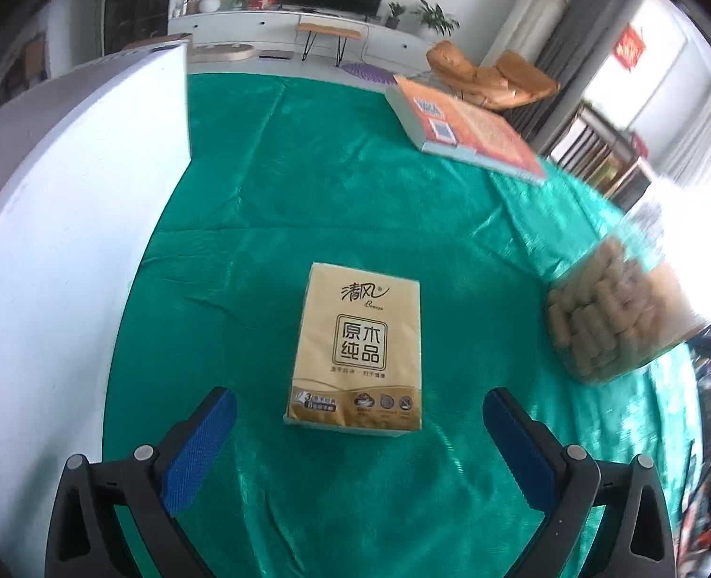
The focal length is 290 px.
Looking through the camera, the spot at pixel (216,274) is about 0.16 m away.
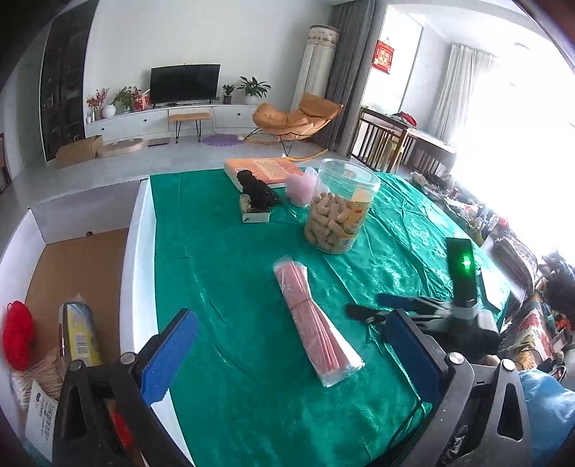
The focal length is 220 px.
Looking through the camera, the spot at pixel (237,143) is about 2.30 m away.
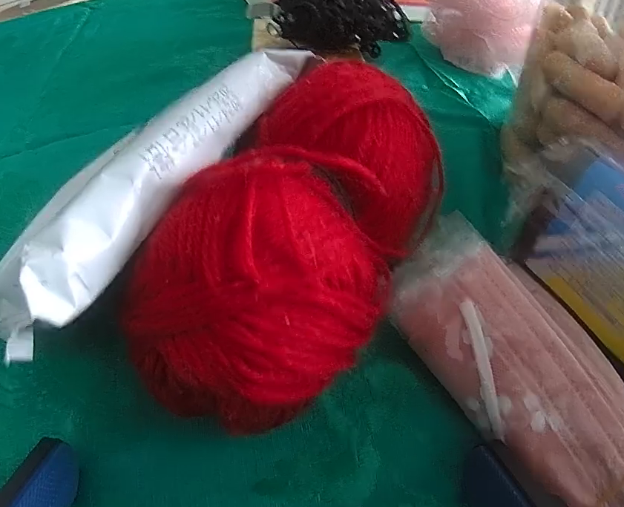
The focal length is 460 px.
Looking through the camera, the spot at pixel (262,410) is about 0.09 m away.
